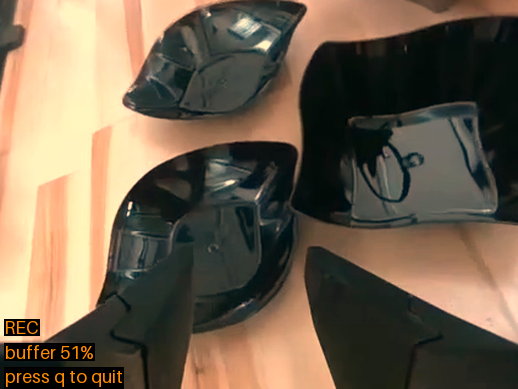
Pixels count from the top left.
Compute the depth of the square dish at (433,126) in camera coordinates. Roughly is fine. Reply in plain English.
Relative to the camera, the square dish at (433,126) sits at a depth of 0.17 meters.
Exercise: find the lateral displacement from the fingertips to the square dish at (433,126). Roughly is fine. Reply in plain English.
The sideways correction needed to align the end effector with the square dish at (433,126) is 0.08 meters to the right.
